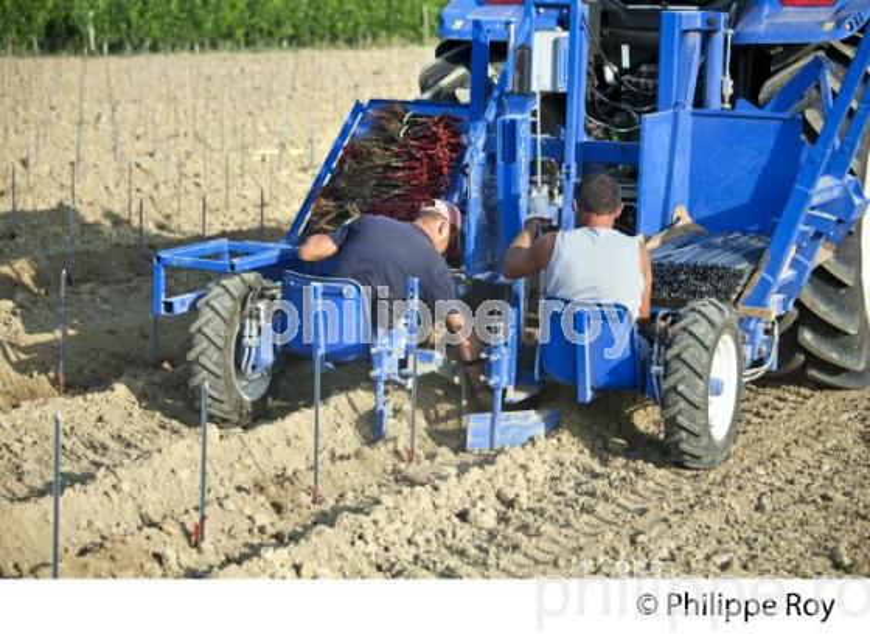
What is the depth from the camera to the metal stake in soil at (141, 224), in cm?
1136.7
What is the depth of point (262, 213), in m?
11.879
